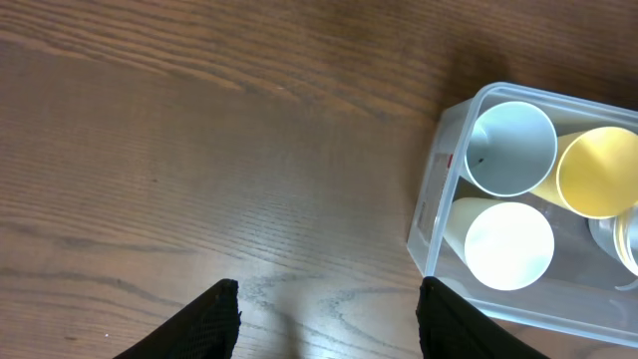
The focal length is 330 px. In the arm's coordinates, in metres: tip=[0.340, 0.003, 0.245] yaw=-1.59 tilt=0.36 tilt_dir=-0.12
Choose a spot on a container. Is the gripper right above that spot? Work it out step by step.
Container: pixel (574, 304)
Where the gripper would land: (311, 186)
Offset right in the picture ≈ 0.308 m
Offset up in the picture ≈ -0.136 m
Picture right, in the arm's axes = (cos(yaw), sin(yaw)) = (cos(-1.59), sin(-1.59)) = (-0.019, -1.000)
Picture up, in the arm's axes = (-sin(yaw), cos(yaw)) = (1.000, -0.019)
Move = offset right · picture right + offset up · picture up = 0.308 · (-0.019, -1.000) + (-0.136) · (1.000, -0.019) = (-0.142, -0.305) m
New position = tip + move = (0.340, 0.003) + (-0.142, -0.305) = (0.198, -0.302) m
Length of the move = √((-0.142)² + (-0.305)²) = 0.336 m
Lined up (within 0.02 m)? 0.336 ≥ 0.02, so no
